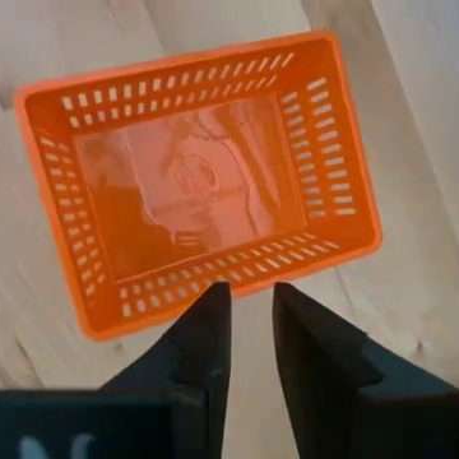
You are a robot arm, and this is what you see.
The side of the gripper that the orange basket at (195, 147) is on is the left.
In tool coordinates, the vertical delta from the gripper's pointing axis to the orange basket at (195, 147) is fifteen millimetres up.
